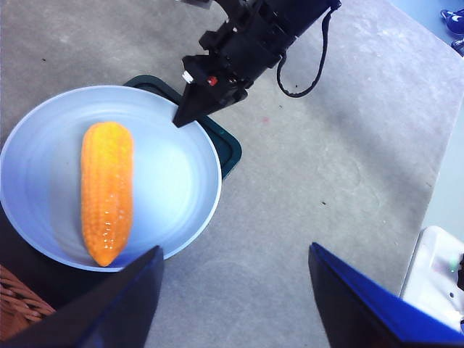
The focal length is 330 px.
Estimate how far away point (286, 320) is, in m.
0.34
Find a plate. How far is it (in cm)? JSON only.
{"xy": [176, 192], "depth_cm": 35.9}
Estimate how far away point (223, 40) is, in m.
0.30
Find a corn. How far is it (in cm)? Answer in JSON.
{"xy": [106, 164], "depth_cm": 30.8}
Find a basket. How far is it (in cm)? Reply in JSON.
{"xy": [23, 308], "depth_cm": 23.0}
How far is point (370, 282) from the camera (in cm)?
9.1
